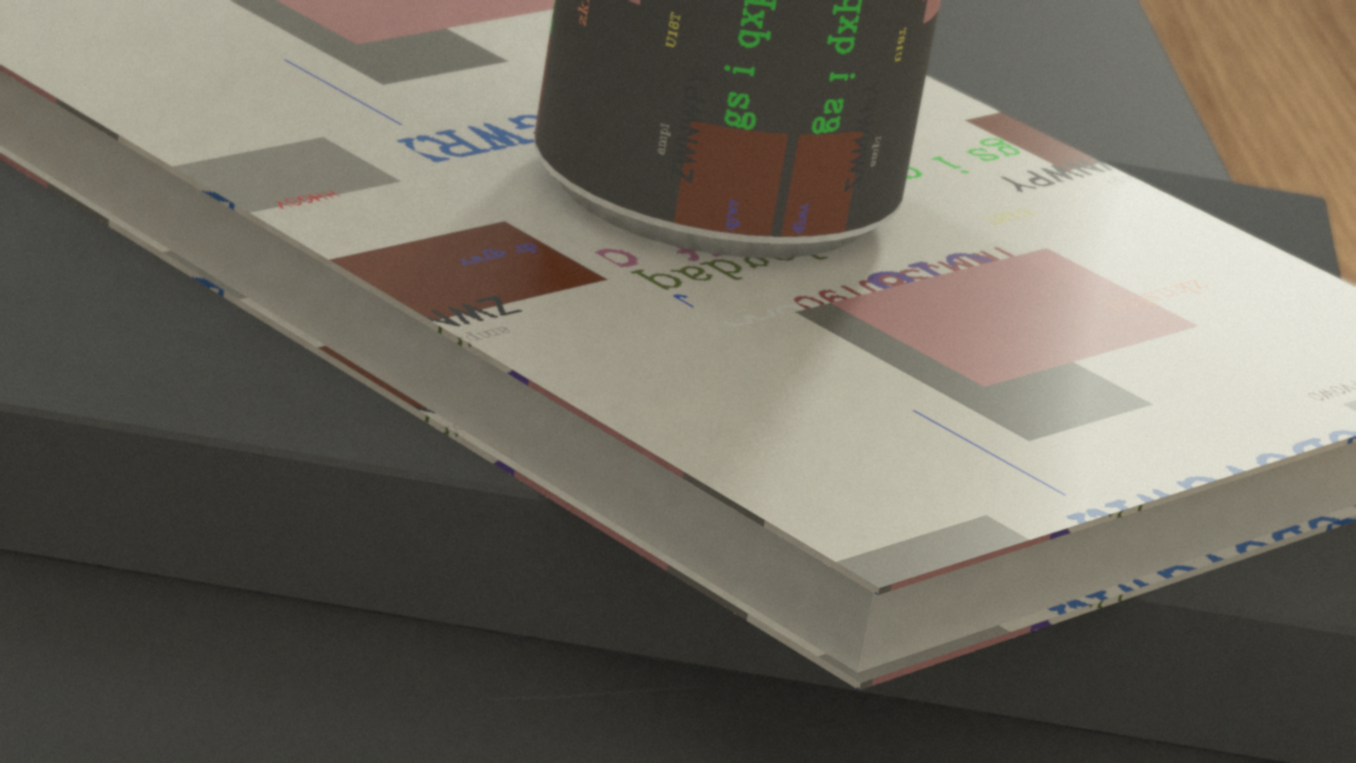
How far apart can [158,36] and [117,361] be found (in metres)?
0.086

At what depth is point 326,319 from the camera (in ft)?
1.948

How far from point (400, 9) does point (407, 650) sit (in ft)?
0.475

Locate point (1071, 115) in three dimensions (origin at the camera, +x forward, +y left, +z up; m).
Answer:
(0.785, -0.070, 0.047)

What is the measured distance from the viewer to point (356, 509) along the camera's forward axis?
569 mm

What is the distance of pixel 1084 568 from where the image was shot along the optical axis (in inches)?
22.01

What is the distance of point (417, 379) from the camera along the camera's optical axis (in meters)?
0.582

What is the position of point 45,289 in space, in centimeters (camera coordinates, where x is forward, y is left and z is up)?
(60.0, 8.6, 1.2)

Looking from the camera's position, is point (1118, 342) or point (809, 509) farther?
point (1118, 342)

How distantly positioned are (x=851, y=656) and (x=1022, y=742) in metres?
0.046

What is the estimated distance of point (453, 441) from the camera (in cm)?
57.7

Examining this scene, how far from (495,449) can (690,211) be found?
0.051 meters

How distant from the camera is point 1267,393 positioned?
597 mm

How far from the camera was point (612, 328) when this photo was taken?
1.911 feet

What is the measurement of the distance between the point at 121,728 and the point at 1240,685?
5.66 inches

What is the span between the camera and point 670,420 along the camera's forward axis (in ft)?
1.835

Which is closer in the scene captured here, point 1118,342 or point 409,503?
point 409,503

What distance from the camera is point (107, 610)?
565 mm

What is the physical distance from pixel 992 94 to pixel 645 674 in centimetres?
24.2

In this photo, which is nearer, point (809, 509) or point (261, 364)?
point (809, 509)

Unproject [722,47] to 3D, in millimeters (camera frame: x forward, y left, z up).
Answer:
(594, -6, 45)
